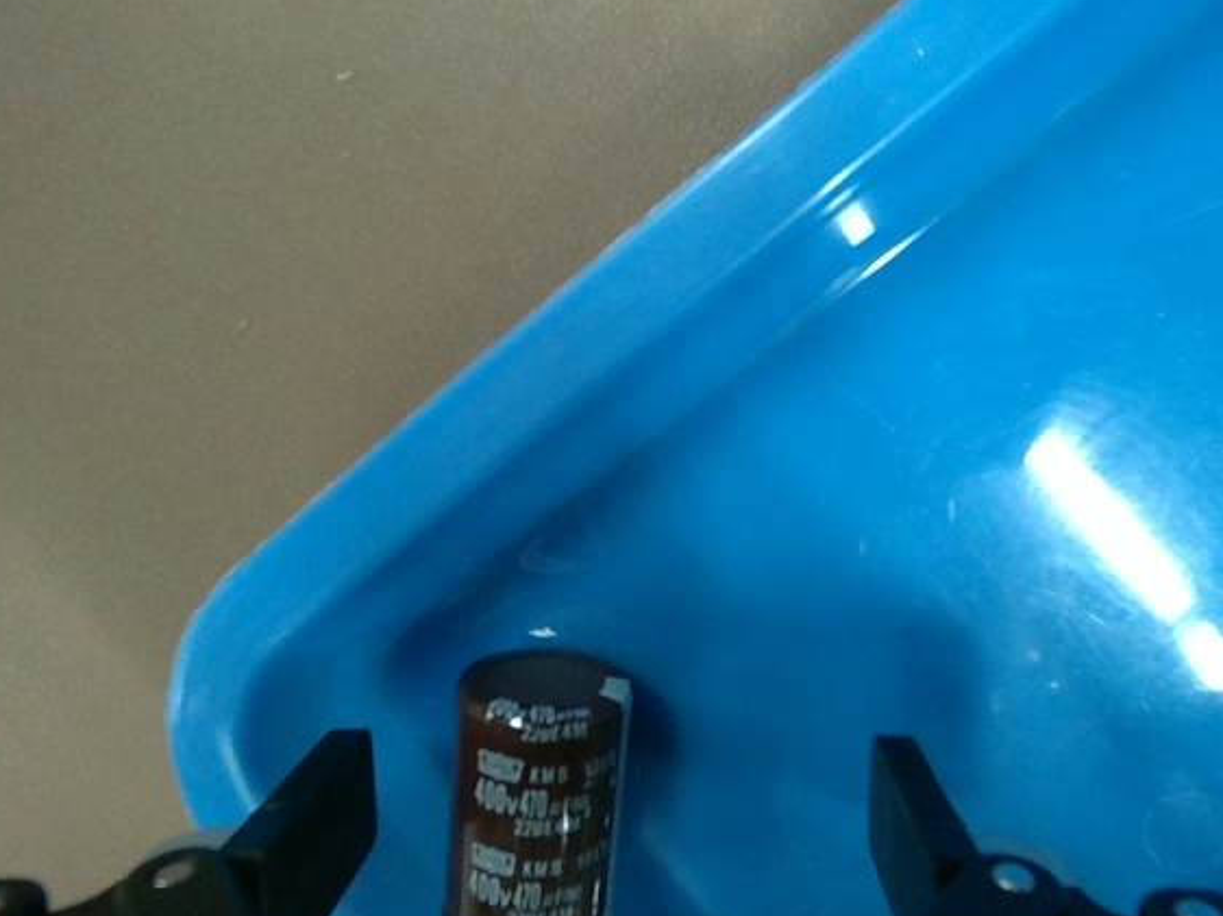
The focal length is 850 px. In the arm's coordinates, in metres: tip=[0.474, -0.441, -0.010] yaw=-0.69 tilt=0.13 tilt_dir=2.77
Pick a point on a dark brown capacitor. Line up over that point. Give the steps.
Dark brown capacitor: pixel (545, 714)
Where the gripper would land: (622, 780)
Gap right in the picture ~ -0.005 m
Gap up in the picture ~ 0.028 m
Picture right, in the arm's axes = (cos(yaw), sin(yaw)) = (cos(-0.69), sin(-0.69)) = (0.771, -0.637)
Picture up, in the arm's axes = (-sin(yaw), cos(yaw)) = (0.637, 0.771)
Move = gap right * picture right + gap up * picture up = -0.005 * (0.771, -0.637) + 0.028 * (0.637, 0.771) = (0.014, 0.025) m
Target = tip + move = (0.474, -0.441) + (0.014, 0.025) = (0.488, -0.416) m
Length of the move = sqrt(0.014**2 + 0.025**2) = 0.029 m
Lined up already (within 0.02 m)? 0.029 >= 0.02, so no
